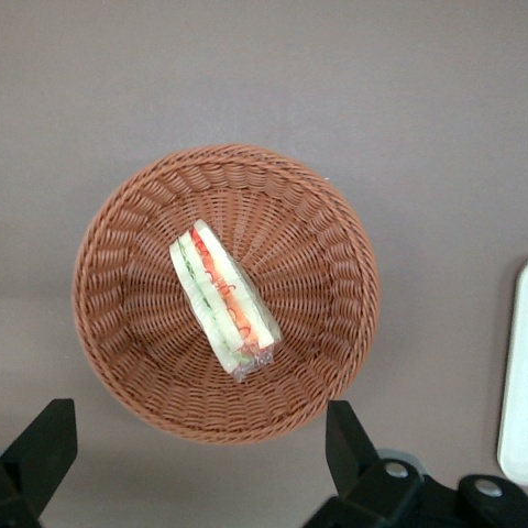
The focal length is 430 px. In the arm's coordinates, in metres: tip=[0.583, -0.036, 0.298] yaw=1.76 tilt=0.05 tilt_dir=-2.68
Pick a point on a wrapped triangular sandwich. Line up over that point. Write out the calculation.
Wrapped triangular sandwich: at (221, 297)
Spot straight below the gripper: (223, 303)
Offset right in the image ≈ -0.002 m
Offset up in the image ≈ 0.004 m
Image right, in the arm's axes = (cos(yaw), sin(yaw)) = (cos(1.76), sin(1.76)) = (-0.188, 0.982)
Image up, in the arm's axes = (-sin(yaw), cos(yaw)) = (-0.982, -0.188)
Move = offset right × image right + offset up × image up = -0.002 × (-0.188, 0.982) + 0.004 × (-0.982, -0.188) = (-0.004, -0.003) m
Goal = tip + move = (0.583, -0.036) + (-0.004, -0.003) = (0.579, -0.039) m
Length of the move = √((-0.004)² + (-0.003)²) = 0.005 m
Already lined up (within 0.02 m)? 0.005 < 0.02, so yes
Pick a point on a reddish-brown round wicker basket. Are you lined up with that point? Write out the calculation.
Reddish-brown round wicker basket: at (118, 319)
Spot straight below the gripper: (223, 303)
Offset right in the image ≈ -0.115 m
Offset up in the image ≈ -0.032 m
Image right, in the arm's axes = (cos(yaw), sin(yaw)) = (cos(1.76), sin(1.76)) = (-0.188, 0.982)
Image up, in the arm's axes = (-sin(yaw), cos(yaw)) = (-0.982, -0.188)
Move = offset right × image right + offset up × image up = -0.115 × (-0.188, 0.982) + (-0.032) × (-0.982, -0.188) = (0.053, -0.107) m
Goal = tip + move = (0.583, -0.036) + (0.053, -0.107) = (0.636, -0.143) m
Length of the move = √(0.053² + (-0.107)²) = 0.119 m
Lined up (within 0.02 m)? 0.119 ≥ 0.02, so no
